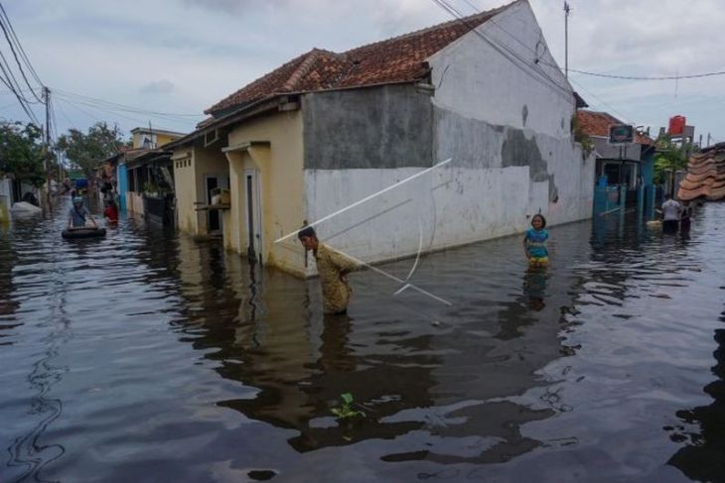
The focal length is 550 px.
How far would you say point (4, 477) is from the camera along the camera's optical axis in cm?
383

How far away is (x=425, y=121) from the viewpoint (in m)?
13.0

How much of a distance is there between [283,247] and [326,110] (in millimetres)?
2959

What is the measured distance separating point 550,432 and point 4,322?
7.59 metres

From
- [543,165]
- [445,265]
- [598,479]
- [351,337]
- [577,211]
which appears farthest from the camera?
[577,211]

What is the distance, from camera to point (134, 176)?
105 ft

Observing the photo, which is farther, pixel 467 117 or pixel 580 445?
pixel 467 117

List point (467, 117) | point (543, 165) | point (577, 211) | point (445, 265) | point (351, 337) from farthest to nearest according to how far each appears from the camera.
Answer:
point (577, 211), point (543, 165), point (467, 117), point (445, 265), point (351, 337)

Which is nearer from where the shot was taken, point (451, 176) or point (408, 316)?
point (408, 316)

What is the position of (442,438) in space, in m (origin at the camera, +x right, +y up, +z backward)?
(0.63, -1.55, -4.30)

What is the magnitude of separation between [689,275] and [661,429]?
7606mm

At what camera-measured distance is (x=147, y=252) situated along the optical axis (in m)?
15.1

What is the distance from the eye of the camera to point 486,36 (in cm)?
1555

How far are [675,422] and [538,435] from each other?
1.24 meters

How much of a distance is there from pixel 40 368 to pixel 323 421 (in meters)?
3.47

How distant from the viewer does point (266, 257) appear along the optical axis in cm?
1219

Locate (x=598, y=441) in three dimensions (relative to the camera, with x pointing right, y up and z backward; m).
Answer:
(1.82, -1.55, -4.22)

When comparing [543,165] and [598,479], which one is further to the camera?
[543,165]

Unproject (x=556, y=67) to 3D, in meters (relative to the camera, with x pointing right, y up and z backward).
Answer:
(7.14, 6.39, -20.14)

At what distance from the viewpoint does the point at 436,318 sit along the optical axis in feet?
25.5

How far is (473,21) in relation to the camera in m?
16.0

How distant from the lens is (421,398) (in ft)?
16.6

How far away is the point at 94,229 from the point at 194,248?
14.9ft
